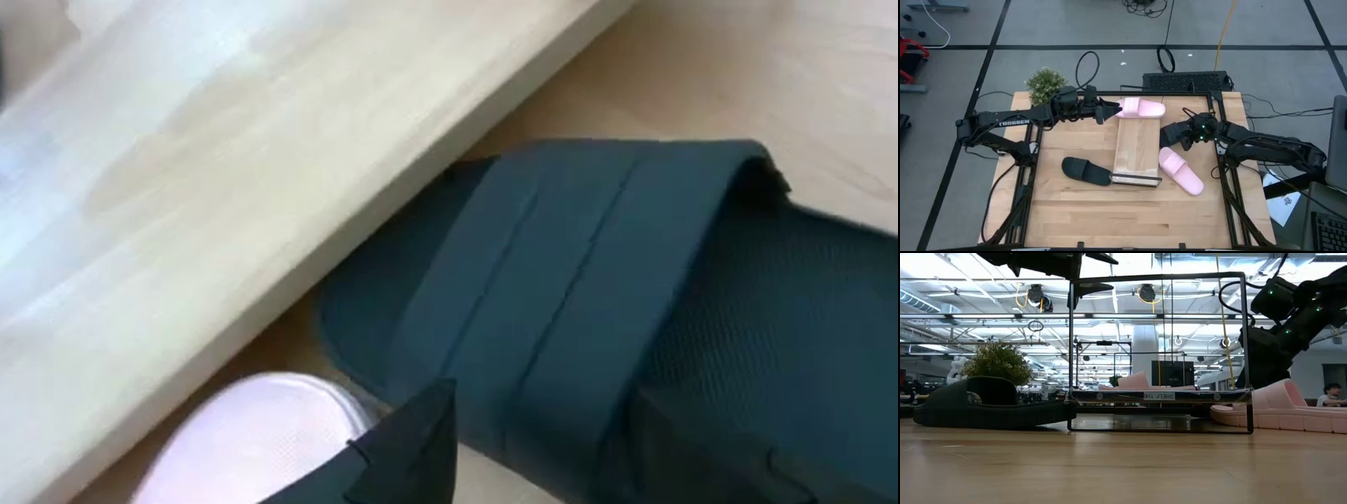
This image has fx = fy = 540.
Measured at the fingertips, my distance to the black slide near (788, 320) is 73 millimetres.
